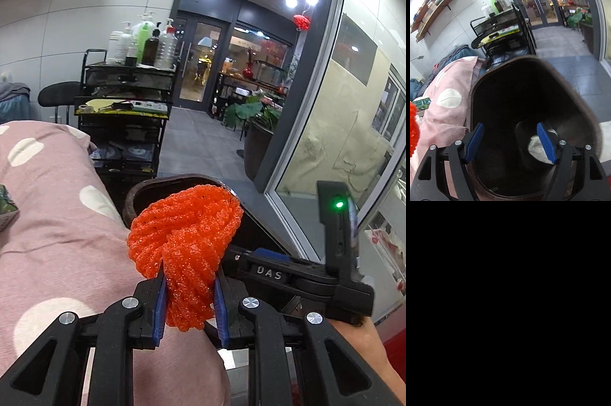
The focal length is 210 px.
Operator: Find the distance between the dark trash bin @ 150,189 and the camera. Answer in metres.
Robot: ~0.4 m.
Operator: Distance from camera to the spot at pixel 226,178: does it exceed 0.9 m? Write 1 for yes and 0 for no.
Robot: 1
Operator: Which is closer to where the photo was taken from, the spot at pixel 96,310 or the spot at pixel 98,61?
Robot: The spot at pixel 96,310.
